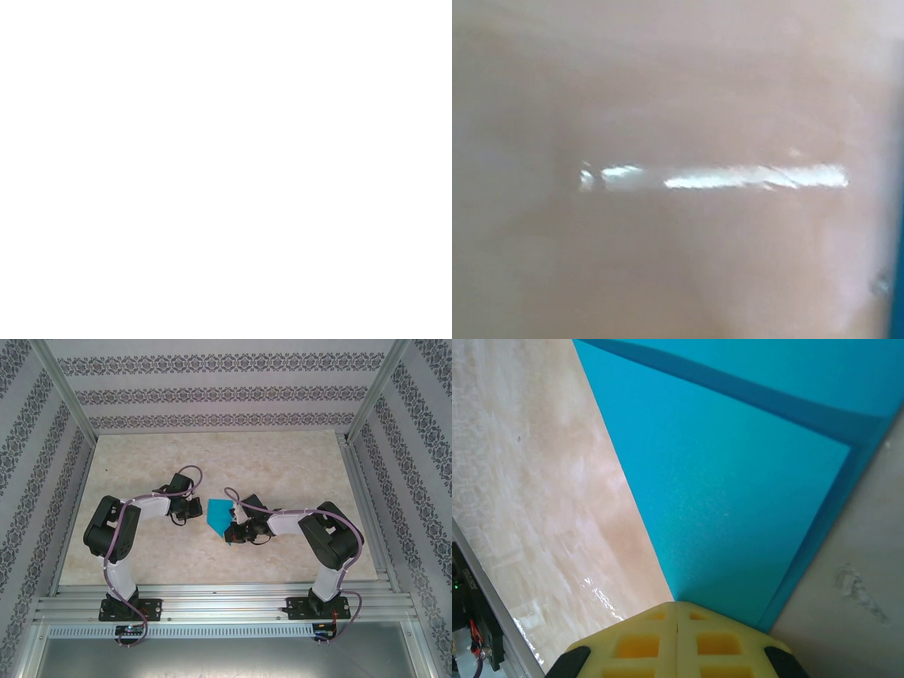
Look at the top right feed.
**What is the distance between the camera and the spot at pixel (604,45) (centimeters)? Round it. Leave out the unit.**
8

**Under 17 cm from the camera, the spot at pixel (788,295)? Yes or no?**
yes

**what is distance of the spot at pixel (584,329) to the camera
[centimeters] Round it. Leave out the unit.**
8

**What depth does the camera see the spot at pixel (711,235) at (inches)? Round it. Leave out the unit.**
3

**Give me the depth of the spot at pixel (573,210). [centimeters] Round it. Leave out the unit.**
8

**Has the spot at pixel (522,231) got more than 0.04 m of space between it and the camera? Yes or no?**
yes

